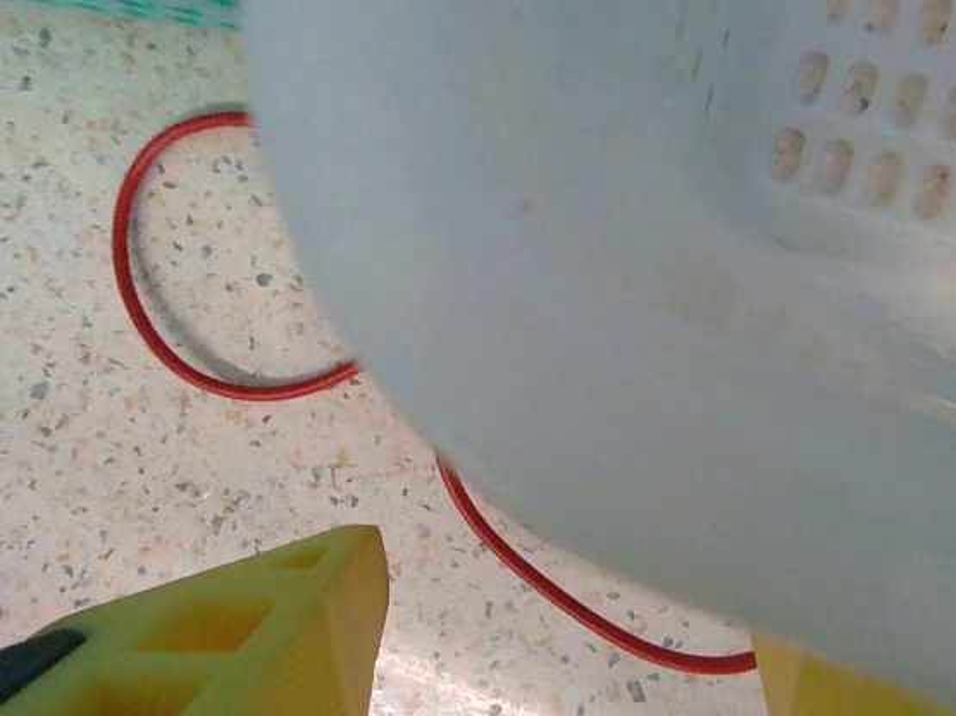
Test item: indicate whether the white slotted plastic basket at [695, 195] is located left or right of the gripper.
right

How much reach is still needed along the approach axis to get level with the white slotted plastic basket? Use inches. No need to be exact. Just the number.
3

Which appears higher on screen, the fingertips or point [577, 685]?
the fingertips

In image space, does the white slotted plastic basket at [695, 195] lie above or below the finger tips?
above

